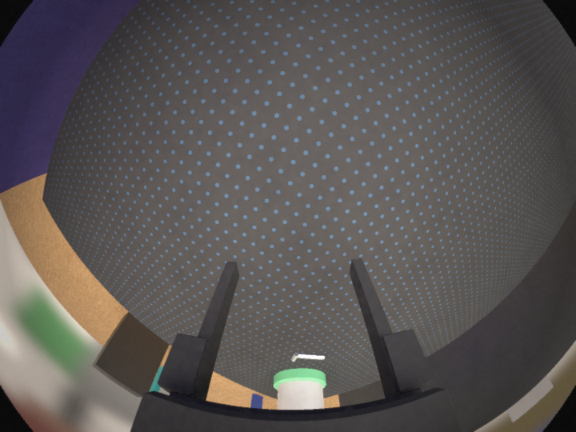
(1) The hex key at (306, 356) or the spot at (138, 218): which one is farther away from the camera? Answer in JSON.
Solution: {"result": "hex key at (306, 356)"}
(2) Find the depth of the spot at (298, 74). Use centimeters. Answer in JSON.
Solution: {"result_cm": 12.3}
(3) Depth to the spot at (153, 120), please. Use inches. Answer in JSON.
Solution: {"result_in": 5.3}
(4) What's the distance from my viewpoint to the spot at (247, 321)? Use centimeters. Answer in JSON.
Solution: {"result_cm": 21.8}
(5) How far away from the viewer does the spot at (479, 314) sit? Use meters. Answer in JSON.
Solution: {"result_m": 0.238}
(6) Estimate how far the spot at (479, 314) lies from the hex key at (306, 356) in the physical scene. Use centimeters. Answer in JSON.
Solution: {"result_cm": 33.2}
